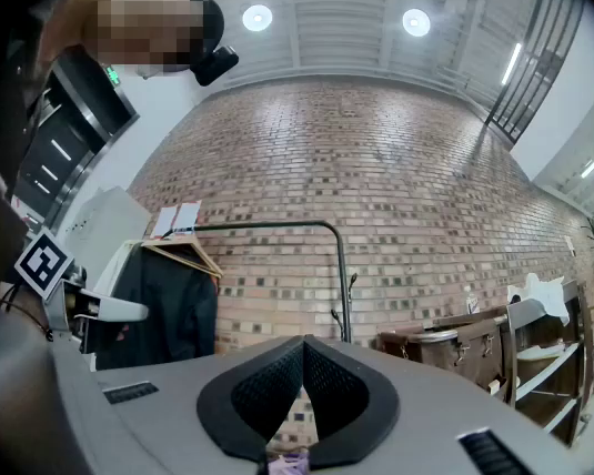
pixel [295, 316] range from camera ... 77.5 centimeters
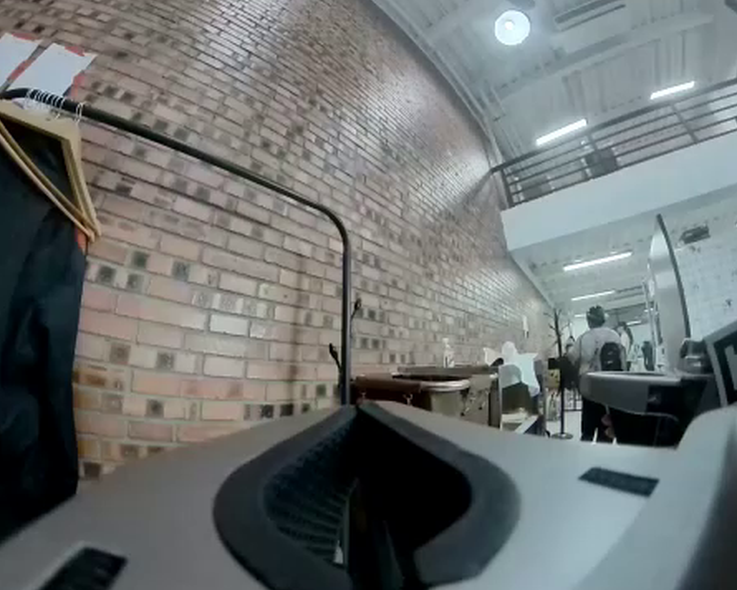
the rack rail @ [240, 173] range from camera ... 53.7 centimeters
